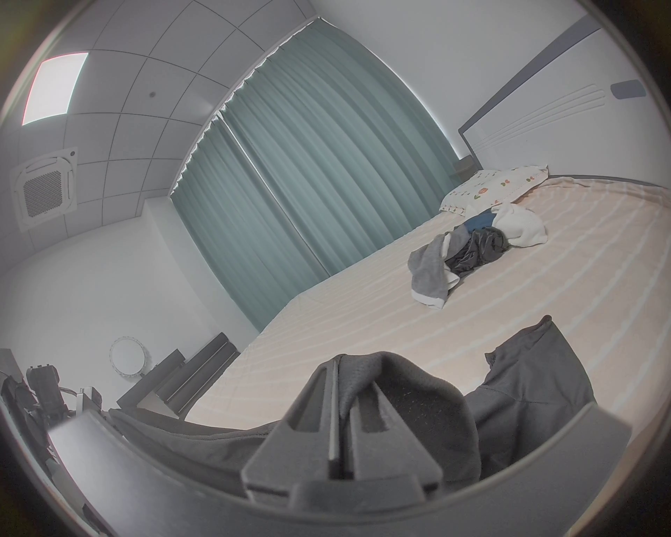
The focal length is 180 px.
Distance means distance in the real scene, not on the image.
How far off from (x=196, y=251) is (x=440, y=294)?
10.336 feet

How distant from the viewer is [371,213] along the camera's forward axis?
1657mm

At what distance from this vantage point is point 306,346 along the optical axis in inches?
26.75

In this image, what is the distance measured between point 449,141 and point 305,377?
1.944 m

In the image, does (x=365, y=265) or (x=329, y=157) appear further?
(x=329, y=157)

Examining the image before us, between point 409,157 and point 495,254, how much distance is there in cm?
138.9

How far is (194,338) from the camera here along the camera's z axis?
2.039 metres

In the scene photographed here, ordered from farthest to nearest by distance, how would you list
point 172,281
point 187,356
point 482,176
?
point 172,281 → point 187,356 → point 482,176

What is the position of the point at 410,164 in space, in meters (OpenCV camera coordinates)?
(0.678, -0.931, 1.413)

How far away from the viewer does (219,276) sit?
253.5cm

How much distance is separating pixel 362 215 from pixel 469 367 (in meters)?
1.600

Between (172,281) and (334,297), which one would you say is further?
(172,281)

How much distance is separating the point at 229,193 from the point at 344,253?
161.0cm

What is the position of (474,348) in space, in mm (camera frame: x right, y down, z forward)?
(252, 143, 262)

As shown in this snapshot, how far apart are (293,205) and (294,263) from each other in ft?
2.166

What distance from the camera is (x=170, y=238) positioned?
210.1cm

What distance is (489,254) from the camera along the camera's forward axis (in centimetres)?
41.1

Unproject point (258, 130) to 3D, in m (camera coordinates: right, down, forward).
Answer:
(-0.840, -1.518, 1.590)

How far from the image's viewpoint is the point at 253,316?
8.684 ft

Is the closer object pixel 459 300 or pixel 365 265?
pixel 459 300

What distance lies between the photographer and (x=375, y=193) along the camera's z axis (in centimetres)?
158.3

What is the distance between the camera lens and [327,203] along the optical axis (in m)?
1.732

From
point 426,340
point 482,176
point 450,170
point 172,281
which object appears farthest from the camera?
point 172,281
